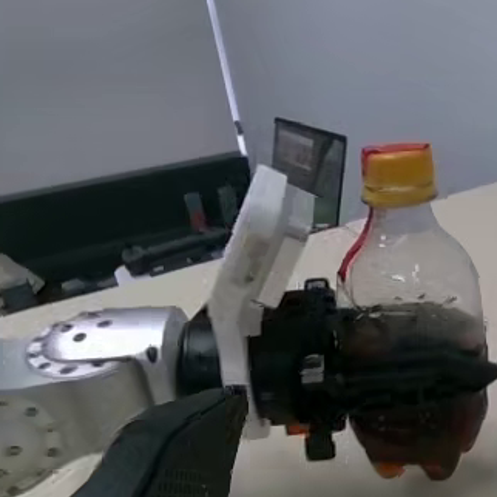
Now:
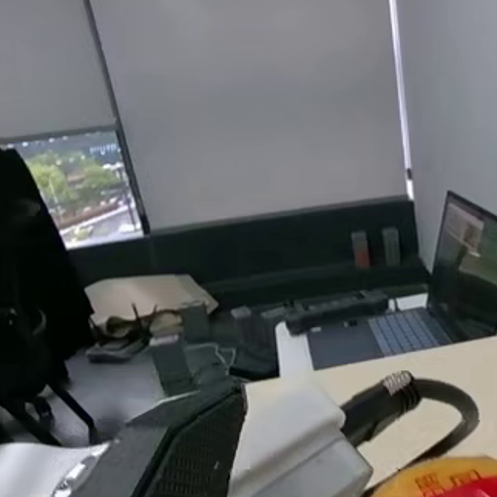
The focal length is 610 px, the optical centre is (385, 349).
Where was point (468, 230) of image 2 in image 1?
[299, 151]
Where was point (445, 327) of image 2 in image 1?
hidden
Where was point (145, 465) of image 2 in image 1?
on the gripper
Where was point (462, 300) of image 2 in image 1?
hidden
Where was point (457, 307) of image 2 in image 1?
hidden
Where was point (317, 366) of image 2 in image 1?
hidden
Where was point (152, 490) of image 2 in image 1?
on the gripper
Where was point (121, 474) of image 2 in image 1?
on the gripper
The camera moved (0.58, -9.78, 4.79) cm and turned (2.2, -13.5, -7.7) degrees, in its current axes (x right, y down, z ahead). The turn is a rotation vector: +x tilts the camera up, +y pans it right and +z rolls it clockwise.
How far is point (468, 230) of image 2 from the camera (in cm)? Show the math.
Match in image 1: (299, 151)
Lens distortion: small
Corrected for the turn = (299, 151) rotated by (-2.2, 13.5, 7.7) degrees = (469, 177)
Disparity in y = 177 - 230 = -53 px
Pixels from centre = 177 - 349 = -172 px
Depth = (focal length * move down - pixels from centre * move ahead) / disparity = (610 * (-9.78) - (-172) * 4.79) / (-53) = (-5965.8 - (-823.88)) / (-53) = -5141.92 / (-53) = 97.0 cm
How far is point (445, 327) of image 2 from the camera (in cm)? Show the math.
Match in image 1: hidden, so can't triangulate
Depth: about 99.9 cm
